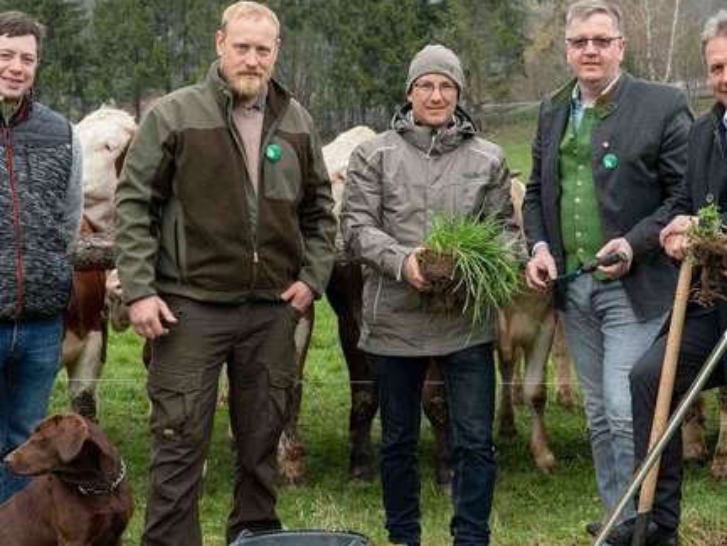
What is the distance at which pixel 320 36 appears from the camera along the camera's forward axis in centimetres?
6008

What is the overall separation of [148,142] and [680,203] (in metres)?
2.14

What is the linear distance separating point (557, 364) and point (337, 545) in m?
4.69

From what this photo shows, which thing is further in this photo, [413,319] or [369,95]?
[369,95]

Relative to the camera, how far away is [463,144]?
19.7 feet

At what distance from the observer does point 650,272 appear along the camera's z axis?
568 cm

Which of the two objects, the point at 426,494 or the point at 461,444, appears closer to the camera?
the point at 461,444

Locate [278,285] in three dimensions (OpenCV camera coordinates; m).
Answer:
(-0.35, 0.05, 5.80)

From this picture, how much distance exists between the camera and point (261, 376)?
580 centimetres

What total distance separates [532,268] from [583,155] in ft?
1.69

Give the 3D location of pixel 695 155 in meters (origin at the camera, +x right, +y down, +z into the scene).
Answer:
(1.31, -0.46, 5.49)

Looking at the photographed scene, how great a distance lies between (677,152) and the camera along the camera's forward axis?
5.74 metres

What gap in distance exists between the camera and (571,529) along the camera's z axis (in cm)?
693

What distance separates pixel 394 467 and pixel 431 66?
68.0 inches

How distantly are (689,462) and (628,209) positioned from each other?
3.39m

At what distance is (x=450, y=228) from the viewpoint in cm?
584

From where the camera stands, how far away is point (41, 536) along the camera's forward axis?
528cm

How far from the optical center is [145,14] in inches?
2469

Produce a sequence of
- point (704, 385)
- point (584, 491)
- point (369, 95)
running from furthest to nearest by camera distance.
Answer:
1. point (369, 95)
2. point (584, 491)
3. point (704, 385)

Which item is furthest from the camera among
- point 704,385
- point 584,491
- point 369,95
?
point 369,95

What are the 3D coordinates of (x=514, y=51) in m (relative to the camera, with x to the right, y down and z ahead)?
(6.08, -8.92, 56.67)

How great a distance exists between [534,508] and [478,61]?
155ft

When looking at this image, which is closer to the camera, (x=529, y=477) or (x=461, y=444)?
(x=461, y=444)
